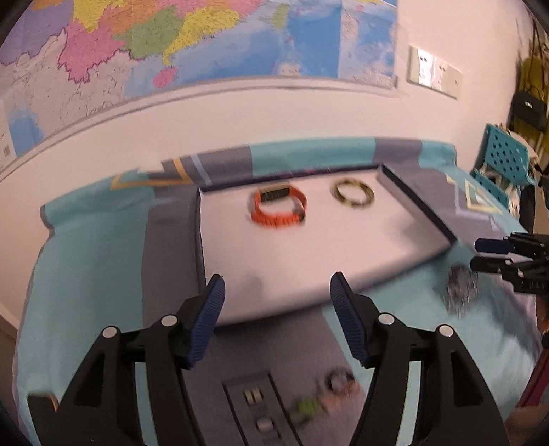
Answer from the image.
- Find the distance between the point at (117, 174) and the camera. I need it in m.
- 0.286 m
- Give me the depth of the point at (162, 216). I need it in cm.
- 27.1 cm
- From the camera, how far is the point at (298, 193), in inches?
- 11.1 in
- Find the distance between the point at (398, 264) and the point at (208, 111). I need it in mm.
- 331 mm
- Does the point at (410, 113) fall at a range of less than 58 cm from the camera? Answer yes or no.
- yes
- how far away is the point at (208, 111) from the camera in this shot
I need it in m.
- 0.287 m
